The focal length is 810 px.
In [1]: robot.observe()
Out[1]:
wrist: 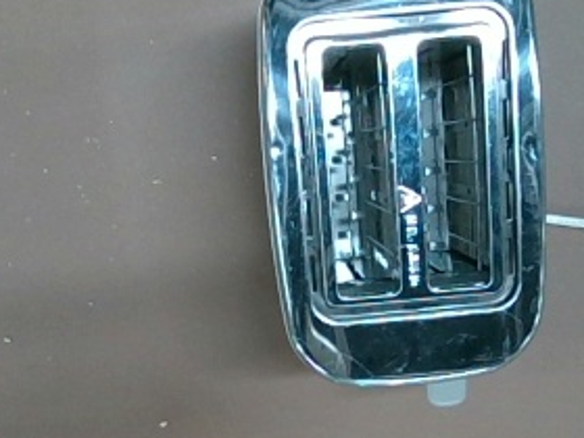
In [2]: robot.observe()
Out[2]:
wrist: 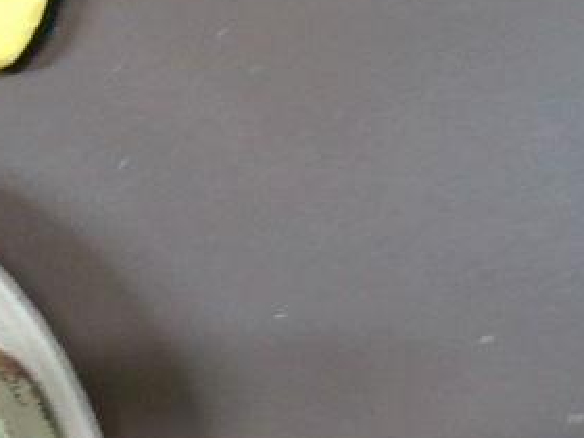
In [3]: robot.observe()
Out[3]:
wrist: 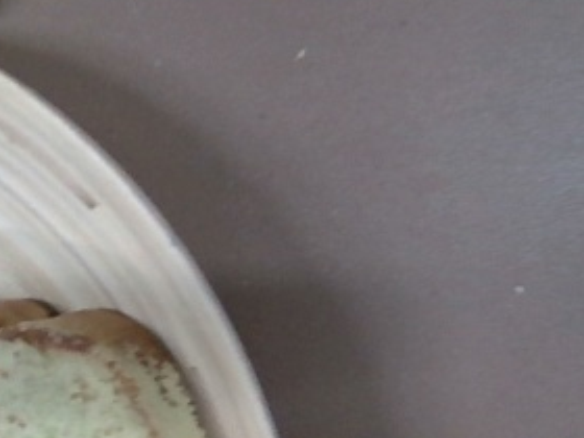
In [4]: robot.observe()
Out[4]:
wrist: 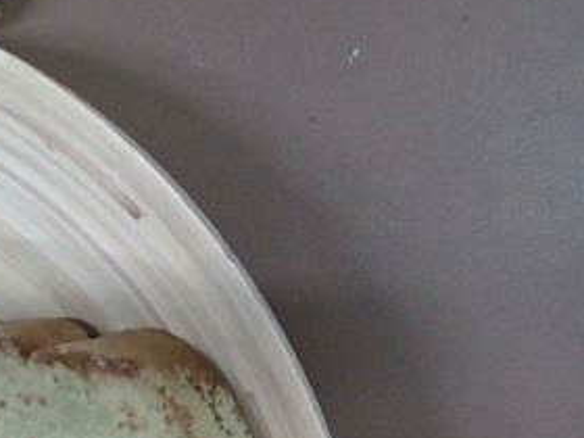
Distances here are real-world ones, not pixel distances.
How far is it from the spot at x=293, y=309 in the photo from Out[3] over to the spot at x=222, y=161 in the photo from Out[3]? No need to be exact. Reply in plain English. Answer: ~4 centimeters
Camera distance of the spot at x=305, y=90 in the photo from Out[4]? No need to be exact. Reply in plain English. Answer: Roughly 20 centimeters from the viewpoint.
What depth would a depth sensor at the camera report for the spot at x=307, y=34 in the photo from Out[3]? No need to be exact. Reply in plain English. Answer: 21 centimeters, roughly.
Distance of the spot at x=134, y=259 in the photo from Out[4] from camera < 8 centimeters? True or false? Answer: false
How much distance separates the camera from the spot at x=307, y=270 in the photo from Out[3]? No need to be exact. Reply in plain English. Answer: Looks like 21 centimeters.
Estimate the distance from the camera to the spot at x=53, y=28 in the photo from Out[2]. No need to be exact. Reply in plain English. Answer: 32 centimeters, roughly.
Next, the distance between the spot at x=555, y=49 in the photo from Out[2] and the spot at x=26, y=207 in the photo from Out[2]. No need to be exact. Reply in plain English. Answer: It comes to 20 centimeters.
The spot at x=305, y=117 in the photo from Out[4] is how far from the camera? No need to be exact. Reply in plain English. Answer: Close to 20 centimeters.
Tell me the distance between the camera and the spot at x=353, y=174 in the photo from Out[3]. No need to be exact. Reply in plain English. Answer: 21 centimeters or so.
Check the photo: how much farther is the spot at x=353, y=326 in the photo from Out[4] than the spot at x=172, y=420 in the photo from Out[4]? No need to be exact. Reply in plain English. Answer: The spot at x=353, y=326 in the photo from Out[4] is farther by 4 centimeters.
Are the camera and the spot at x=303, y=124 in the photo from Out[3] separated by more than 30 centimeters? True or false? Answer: false
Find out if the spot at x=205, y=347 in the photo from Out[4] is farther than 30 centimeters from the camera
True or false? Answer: false
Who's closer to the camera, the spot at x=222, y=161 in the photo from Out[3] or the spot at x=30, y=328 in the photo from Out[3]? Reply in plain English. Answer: Going with the spot at x=30, y=328 in the photo from Out[3].
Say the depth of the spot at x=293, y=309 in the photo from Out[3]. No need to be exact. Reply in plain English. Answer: 21 centimeters, roughly.
